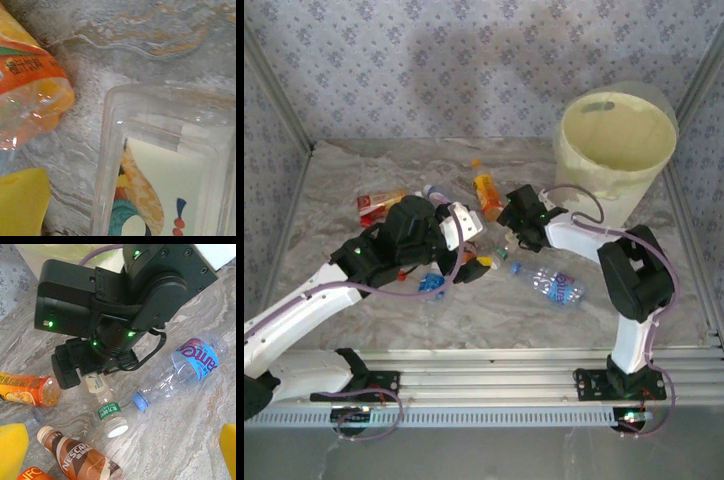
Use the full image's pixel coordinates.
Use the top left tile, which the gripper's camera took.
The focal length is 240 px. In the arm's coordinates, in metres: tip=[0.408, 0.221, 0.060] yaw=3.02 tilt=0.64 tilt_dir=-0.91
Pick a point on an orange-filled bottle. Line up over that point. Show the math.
Orange-filled bottle: at (1, 80)
Where the gripper would land: (190, 151)
Offset right in the picture ≈ -0.070 m
Offset up in the picture ≈ 0.040 m
Picture right, in the arm's axes = (cos(yaw), sin(yaw)) = (cos(3.02), sin(3.02)) = (-0.993, 0.121)
Picture up, in the arm's axes = (-sin(yaw), cos(yaw)) = (-0.121, -0.993)
Move = offset right · picture right + offset up · picture up = -0.070 · (-0.993, 0.121) + 0.040 · (-0.121, -0.993) = (0.065, -0.048) m
Goal = tip + move = (0.408, 0.221) + (0.065, -0.048) = (0.473, 0.173) m
Distance to move = √(0.065² + (-0.048)²) = 0.081 m
Lined up before moving (within 0.02 m)? 0.081 ≥ 0.02, so no
